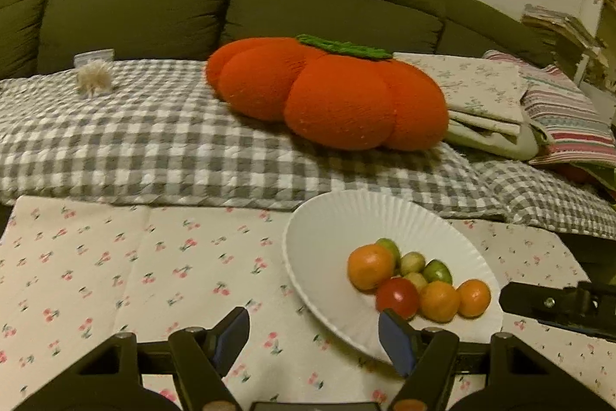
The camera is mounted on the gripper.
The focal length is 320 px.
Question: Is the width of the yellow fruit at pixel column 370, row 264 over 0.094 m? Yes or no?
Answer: No.

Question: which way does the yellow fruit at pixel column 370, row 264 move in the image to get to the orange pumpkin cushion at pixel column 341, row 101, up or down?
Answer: Up.

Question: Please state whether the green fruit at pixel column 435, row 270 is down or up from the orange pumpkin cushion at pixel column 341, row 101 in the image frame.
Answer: Down.

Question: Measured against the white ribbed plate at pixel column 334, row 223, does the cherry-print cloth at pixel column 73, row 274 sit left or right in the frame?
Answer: Left.

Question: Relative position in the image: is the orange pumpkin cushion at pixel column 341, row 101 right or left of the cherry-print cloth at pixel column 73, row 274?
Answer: Right.

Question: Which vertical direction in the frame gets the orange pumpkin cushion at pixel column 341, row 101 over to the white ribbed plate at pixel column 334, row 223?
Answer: Down.

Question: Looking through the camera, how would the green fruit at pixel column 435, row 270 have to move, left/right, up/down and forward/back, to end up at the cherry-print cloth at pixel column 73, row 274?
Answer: 0.325 m left, 0.003 m down and 0.049 m back.

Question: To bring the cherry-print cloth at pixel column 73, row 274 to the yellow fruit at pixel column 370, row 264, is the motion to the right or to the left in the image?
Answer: Right.

